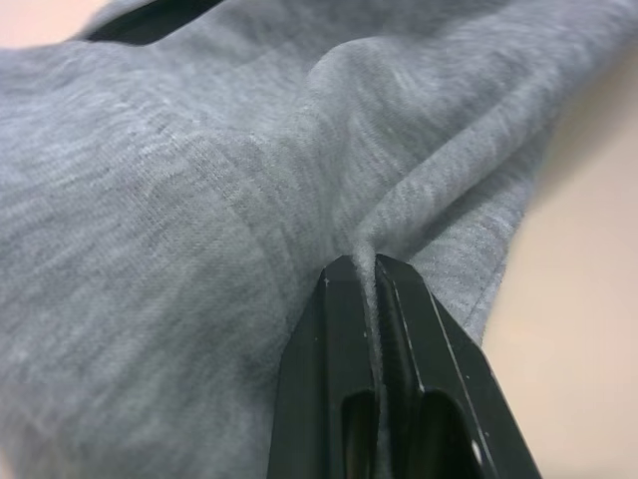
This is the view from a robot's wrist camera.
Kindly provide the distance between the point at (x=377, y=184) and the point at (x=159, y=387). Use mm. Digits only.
70
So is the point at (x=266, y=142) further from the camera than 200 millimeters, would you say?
no
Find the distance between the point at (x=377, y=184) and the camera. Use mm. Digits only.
104
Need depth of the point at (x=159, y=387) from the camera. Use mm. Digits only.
64
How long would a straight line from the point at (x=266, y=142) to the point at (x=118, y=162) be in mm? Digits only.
30
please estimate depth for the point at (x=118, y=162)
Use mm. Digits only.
77
